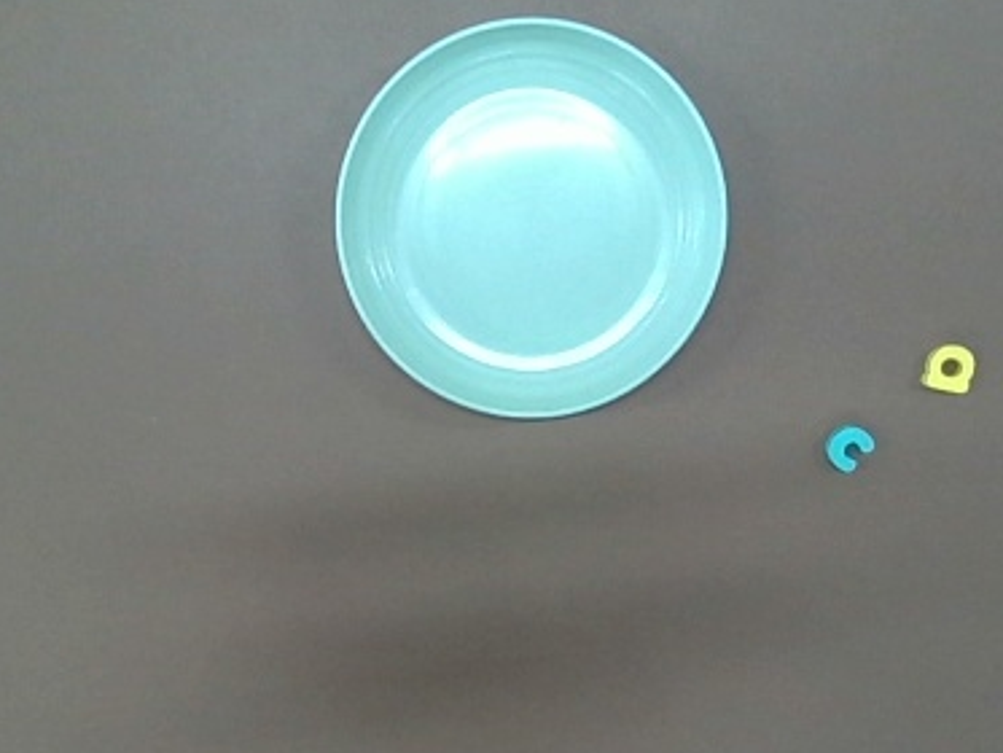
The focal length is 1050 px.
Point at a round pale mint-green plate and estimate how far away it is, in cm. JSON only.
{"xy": [533, 197], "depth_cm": 53.9}
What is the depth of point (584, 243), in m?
0.544
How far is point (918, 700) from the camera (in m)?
0.607
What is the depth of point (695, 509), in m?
0.582
